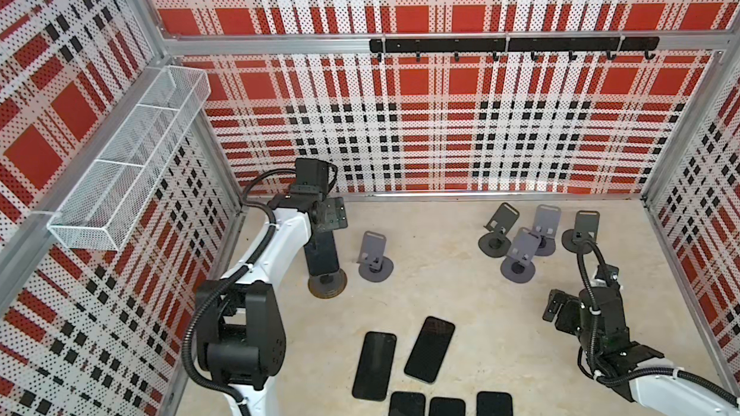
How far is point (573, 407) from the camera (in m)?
0.867
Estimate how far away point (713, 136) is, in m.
1.009
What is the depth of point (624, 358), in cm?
64.7
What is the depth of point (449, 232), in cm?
115.1
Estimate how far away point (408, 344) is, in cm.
94.6
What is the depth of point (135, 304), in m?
0.848
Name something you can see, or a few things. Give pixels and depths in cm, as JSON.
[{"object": "black hook rail", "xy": [532, 46], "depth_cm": 89.9}, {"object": "white wire mesh basket", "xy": [113, 194], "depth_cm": 71.7}]
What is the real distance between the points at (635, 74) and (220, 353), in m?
1.002
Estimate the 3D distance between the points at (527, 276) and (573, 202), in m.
0.313
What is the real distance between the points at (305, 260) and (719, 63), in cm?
99.8
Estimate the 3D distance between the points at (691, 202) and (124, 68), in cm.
128.5
